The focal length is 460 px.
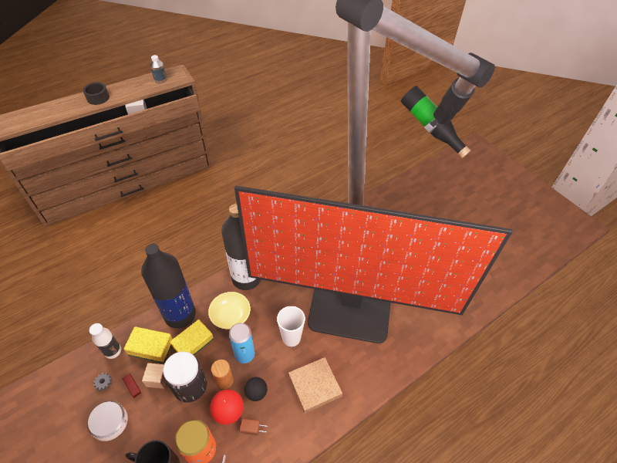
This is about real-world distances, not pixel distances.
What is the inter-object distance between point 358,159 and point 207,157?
1.623 m

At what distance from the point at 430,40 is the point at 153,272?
2.512 feet

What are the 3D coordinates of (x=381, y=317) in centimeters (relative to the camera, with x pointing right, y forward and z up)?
(20.2, 127.7, -23.8)

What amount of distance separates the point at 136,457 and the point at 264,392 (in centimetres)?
30.8

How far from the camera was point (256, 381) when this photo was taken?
3.660 ft

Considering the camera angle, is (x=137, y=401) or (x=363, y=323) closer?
(x=137, y=401)

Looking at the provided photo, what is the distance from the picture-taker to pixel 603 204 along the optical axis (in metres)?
2.392

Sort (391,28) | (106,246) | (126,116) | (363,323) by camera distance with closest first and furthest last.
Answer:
(391,28) < (363,323) < (126,116) < (106,246)

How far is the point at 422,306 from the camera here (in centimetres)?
120.3

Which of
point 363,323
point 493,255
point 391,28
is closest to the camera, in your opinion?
point 391,28

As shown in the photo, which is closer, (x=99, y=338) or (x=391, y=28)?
(x=391, y=28)

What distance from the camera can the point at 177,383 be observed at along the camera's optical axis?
40.90 inches

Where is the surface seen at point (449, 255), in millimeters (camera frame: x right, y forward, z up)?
(309, 1013, -52)

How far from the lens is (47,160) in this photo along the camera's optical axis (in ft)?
6.699

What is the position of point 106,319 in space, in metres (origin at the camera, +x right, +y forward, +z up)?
(-0.874, 1.998, -0.383)

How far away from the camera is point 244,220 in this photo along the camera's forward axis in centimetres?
105.8

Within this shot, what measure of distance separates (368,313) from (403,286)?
18.0 centimetres

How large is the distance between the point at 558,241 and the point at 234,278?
1.022 metres

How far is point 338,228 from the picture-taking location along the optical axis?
1013 mm

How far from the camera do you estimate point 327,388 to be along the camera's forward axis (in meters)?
1.138

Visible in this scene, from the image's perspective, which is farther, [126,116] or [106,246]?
[106,246]

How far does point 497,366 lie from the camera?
6.240 feet

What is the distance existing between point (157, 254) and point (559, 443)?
64.18 inches
